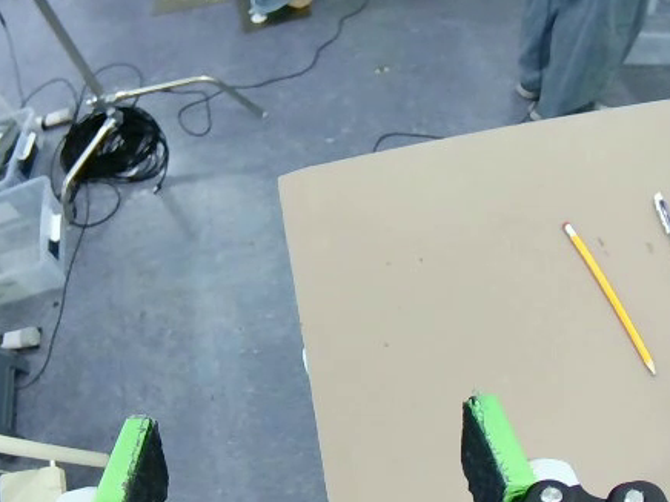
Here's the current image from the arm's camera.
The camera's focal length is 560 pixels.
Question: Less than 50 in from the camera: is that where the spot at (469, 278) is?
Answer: yes

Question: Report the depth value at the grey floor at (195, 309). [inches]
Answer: around 63.2 in

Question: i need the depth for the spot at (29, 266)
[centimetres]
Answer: around 158.2 cm

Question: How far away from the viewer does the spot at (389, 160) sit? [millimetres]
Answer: around 619 mm

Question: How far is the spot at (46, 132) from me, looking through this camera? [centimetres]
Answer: around 209.3 cm

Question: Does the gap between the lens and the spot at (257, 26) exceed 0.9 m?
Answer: yes

